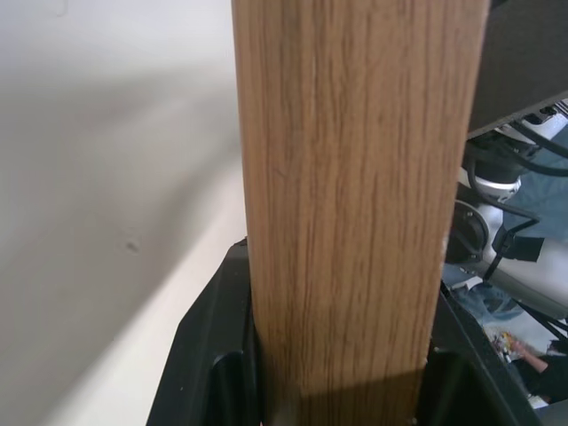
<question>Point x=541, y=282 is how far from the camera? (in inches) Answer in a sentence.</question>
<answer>Point x=541, y=282 lies at roughly 12.3 inches from the camera.</answer>
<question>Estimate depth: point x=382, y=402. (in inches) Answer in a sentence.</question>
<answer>The camera depth at point x=382, y=402 is 2.5 inches.</answer>
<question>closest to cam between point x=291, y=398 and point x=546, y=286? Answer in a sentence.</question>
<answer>Between point x=291, y=398 and point x=546, y=286, the one more in the foreground is point x=291, y=398.</answer>
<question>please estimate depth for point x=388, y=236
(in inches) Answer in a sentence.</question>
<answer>From the look of it, point x=388, y=236 is 2.2 inches from the camera.</answer>
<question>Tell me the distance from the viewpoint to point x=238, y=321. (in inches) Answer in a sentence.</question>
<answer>Point x=238, y=321 appears at a camera distance of 2.5 inches.</answer>
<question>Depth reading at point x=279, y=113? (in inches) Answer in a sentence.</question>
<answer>Measured from the camera, point x=279, y=113 is 2.1 inches away.</answer>
